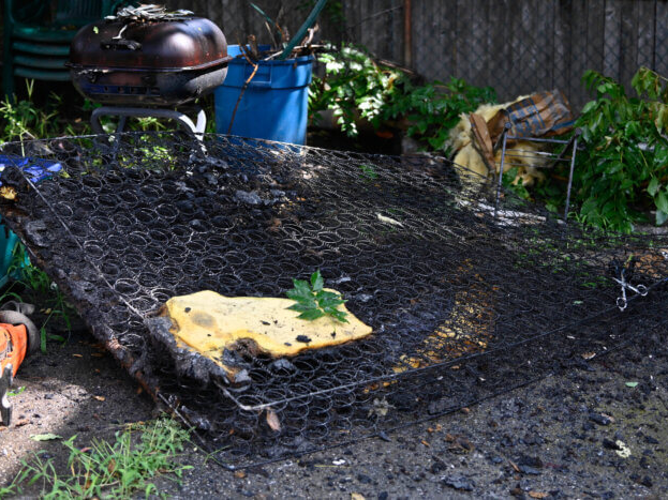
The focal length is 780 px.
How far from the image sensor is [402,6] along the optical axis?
292 inches

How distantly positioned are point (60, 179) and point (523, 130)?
360 centimetres

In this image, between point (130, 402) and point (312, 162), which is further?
point (312, 162)

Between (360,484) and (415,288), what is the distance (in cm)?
135

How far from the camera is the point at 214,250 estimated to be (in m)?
3.94

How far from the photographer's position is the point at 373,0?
740 centimetres

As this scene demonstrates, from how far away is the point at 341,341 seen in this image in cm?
326

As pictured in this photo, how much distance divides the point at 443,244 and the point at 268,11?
167 inches

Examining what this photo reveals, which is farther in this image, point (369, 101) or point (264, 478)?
point (369, 101)

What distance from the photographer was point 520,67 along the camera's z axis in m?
7.26

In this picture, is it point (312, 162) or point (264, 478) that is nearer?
point (264, 478)

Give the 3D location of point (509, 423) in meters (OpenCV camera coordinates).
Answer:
(0.70, 0.70, 3.12)

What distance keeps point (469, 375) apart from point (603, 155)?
2607 mm

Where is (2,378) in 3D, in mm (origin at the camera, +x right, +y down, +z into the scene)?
(-1254, 487, 2979)

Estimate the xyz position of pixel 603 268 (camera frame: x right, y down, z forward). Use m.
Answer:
(1.46, 0.10, 4.22)

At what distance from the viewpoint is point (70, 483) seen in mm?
2688

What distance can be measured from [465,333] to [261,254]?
115 cm

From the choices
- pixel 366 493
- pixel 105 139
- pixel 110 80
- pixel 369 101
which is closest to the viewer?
pixel 366 493

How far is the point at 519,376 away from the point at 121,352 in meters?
1.70

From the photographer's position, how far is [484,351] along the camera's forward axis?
3.15 meters

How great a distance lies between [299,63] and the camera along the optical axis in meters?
5.59

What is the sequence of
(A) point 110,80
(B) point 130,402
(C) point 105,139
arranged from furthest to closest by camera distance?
(C) point 105,139 → (A) point 110,80 → (B) point 130,402

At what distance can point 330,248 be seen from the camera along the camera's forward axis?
413cm
